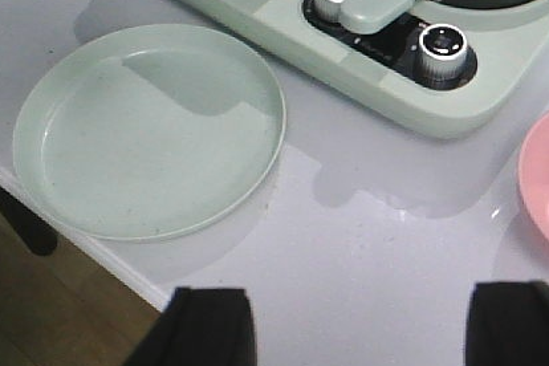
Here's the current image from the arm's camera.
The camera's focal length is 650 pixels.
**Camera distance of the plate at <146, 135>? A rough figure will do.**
approx. 0.47 m

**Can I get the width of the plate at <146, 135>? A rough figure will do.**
approx. 0.18 m

